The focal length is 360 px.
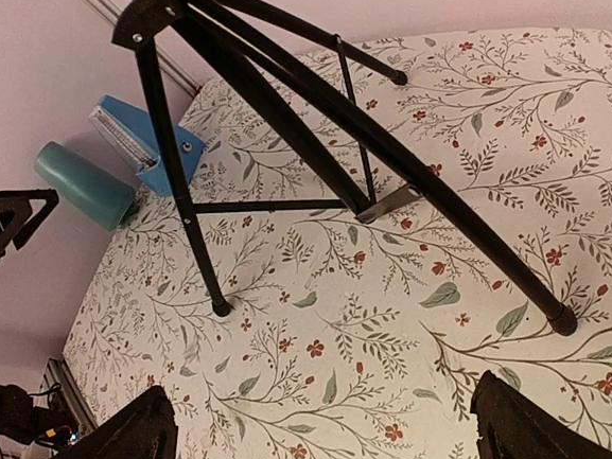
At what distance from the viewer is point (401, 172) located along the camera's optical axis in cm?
16.6

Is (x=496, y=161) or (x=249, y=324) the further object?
(x=249, y=324)

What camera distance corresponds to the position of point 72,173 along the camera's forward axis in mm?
583

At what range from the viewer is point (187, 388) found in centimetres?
37.8

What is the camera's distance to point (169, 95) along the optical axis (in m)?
0.802

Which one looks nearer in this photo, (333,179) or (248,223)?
(333,179)

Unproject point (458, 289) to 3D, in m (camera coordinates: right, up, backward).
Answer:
(0.120, -0.048, -0.266)

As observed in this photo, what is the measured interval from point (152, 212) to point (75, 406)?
386 millimetres

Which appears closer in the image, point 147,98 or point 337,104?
point 337,104

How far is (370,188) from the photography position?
35.3 centimetres

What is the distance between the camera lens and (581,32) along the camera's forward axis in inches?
11.36

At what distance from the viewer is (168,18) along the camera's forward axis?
148 mm

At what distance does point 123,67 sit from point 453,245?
2.572ft

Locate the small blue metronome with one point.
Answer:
(151,141)

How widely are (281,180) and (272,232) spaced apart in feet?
0.242

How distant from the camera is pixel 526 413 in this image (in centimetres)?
6.8

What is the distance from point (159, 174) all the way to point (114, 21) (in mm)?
421

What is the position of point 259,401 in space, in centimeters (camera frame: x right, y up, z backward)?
(-4.6, -16.5, -32.0)

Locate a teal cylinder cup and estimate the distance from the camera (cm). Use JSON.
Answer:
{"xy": [81, 182], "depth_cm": 58.8}
